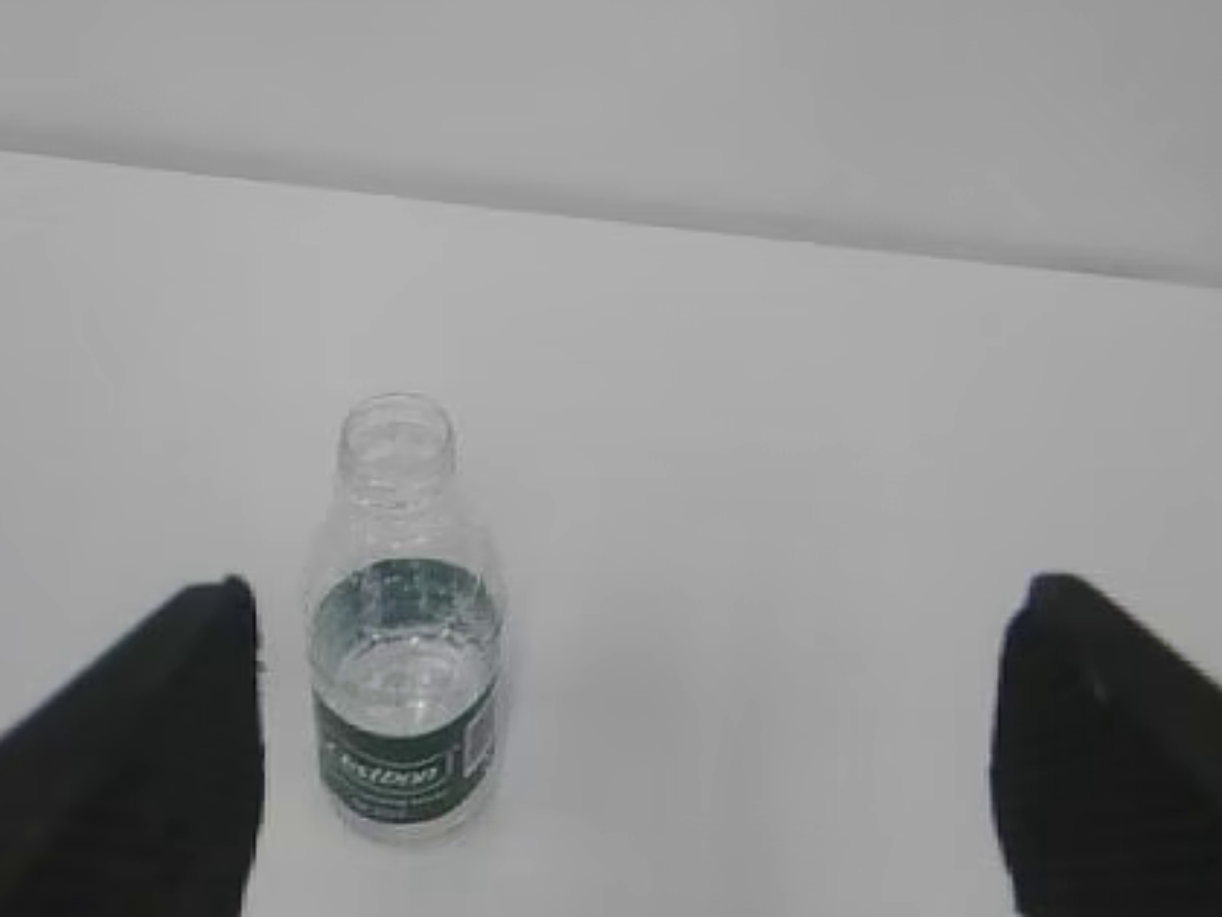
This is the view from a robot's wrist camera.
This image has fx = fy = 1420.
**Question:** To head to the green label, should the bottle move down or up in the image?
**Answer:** down

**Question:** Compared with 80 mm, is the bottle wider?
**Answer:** no

